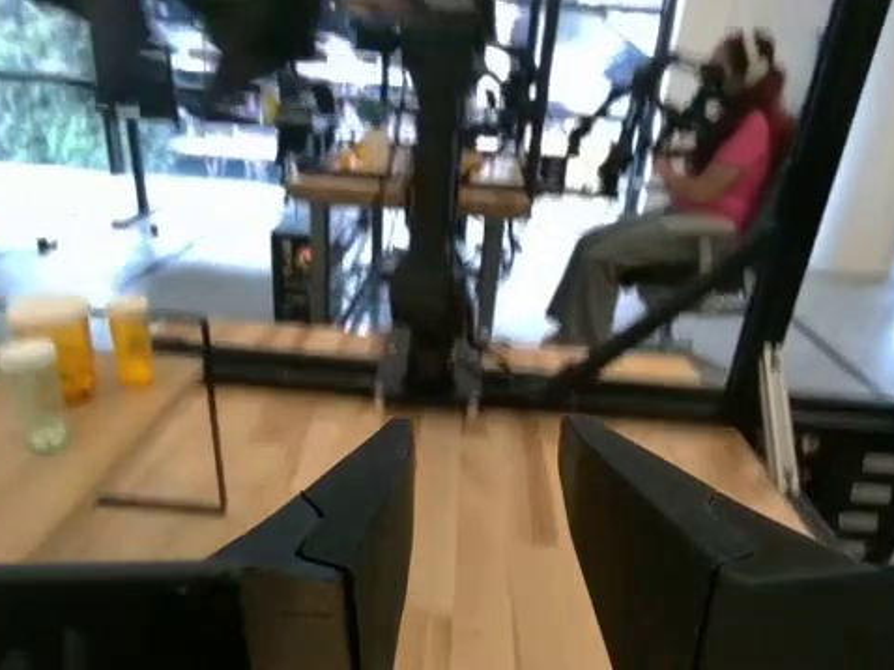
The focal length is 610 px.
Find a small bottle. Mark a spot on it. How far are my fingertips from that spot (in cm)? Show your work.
Where the fingertips would meet: at (486, 444), depth ≈ 11.0 cm
Small bottle: at (27, 354), depth ≈ 32.1 cm
Forward = object depth − fingertip depth = 32.1 − 11.0 = 21.1 cm
Right of the fingertips ≈ -22.6 cm
Down from the fingertips ≈ -1.0 cm
Straight-line distance = √(forward² + right² + down²) = √(21.1² + (-22.6)² + (-1.0)²) = 30.9 cm
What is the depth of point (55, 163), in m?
4.285
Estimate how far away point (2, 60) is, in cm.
405.3
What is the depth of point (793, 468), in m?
0.617
